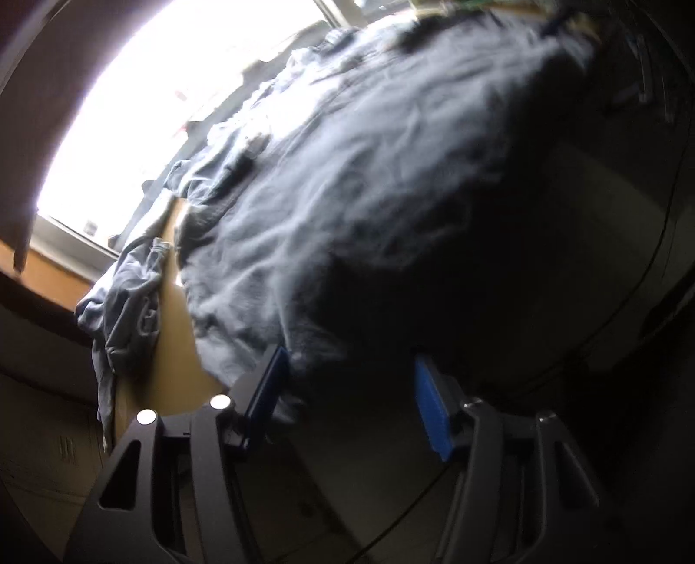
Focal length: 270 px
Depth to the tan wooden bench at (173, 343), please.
19.2 centimeters, roughly.
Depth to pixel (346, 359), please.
10.7 centimeters, roughly.
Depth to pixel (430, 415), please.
7.8 centimeters, roughly.
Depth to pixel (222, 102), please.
49.5 centimeters, roughly.
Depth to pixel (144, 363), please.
19.3 centimeters, roughly.
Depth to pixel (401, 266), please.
10.2 centimeters, roughly.
